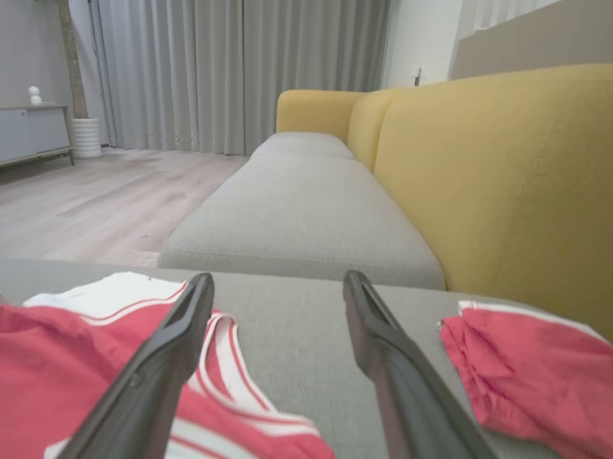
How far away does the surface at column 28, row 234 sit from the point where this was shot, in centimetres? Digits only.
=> 134.6
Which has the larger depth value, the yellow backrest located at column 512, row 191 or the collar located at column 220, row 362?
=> yellow backrest
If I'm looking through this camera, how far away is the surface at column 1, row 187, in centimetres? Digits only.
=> 195.7
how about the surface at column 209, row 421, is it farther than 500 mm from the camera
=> Nope
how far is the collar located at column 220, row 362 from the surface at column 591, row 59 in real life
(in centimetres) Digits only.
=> 101.7
